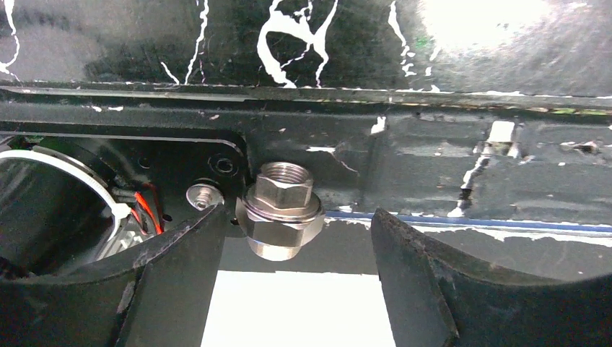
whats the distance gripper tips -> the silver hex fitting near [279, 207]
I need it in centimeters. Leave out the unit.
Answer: 1.4
